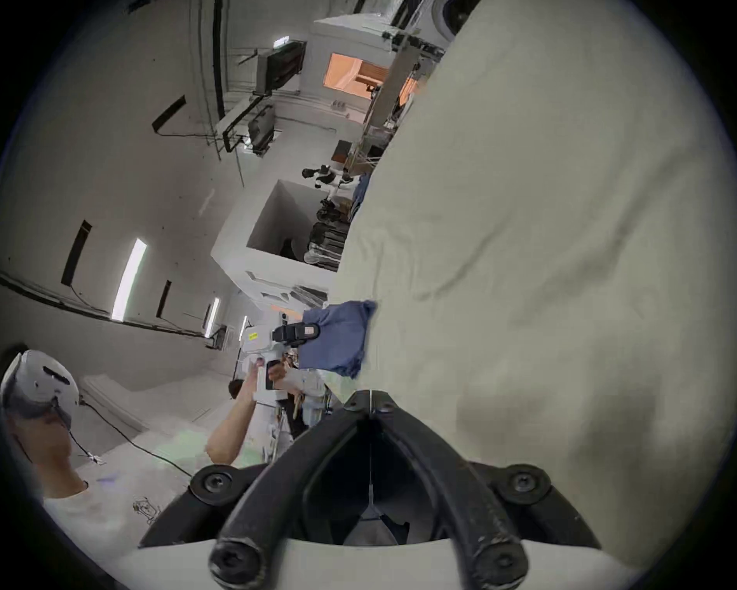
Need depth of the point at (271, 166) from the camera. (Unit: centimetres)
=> Looks like 461.1 centimetres.
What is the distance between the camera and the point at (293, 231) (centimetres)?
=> Roughly 656.6 centimetres from the viewpoint.
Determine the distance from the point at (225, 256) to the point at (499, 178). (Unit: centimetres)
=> About 496.9 centimetres.
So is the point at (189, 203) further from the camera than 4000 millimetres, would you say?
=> yep
